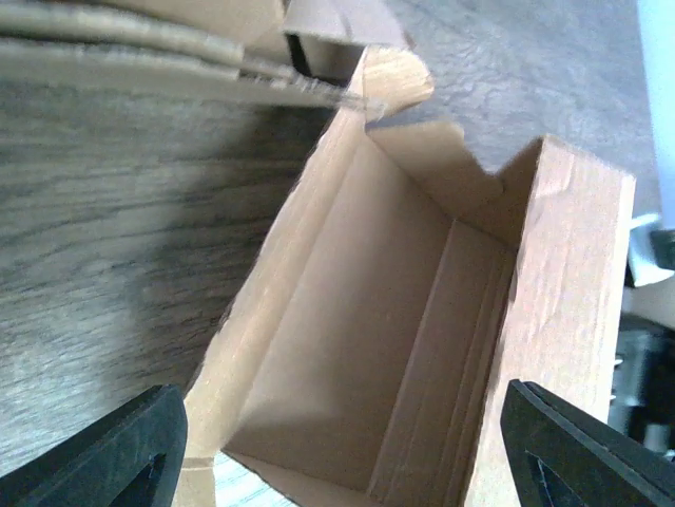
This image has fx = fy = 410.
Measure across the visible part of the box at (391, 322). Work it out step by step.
True size ≈ 14.1 cm
Opposite edges: (233, 303), (614, 349)
Size in the image = √((614 − 233)² + (349 − 303)²) = 384 px
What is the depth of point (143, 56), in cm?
12.5
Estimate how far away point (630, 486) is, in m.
0.06
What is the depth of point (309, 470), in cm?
18.4
